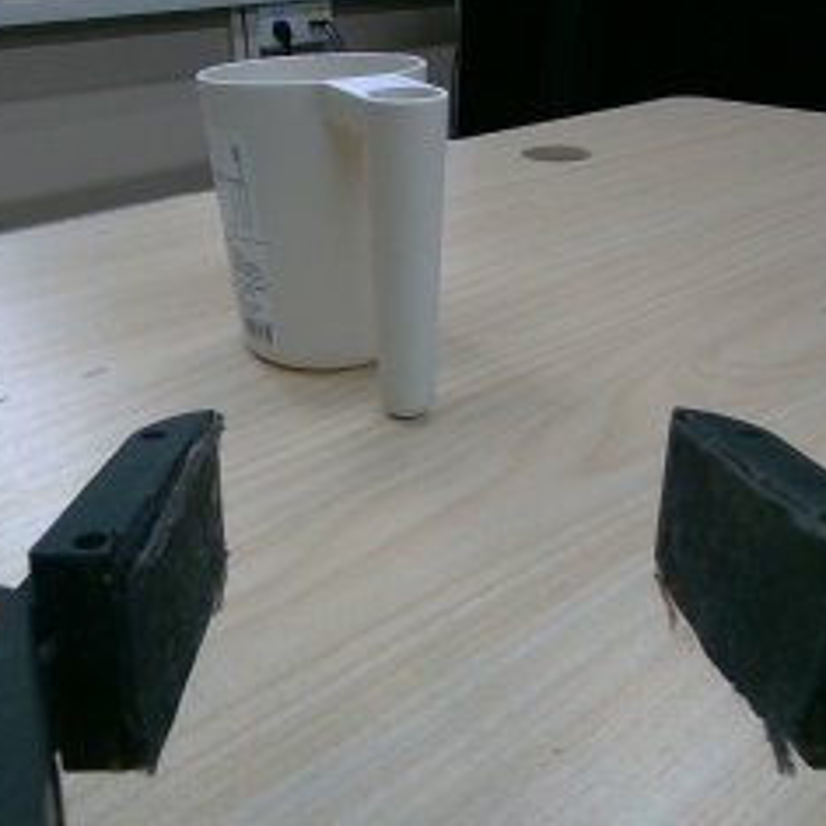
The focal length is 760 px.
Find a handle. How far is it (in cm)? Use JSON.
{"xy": [390, 106], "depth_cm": 18.7}
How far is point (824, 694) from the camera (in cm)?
6.9
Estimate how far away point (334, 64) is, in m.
0.277
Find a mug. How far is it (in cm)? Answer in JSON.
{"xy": [327, 124], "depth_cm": 22.0}
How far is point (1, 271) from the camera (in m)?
0.375
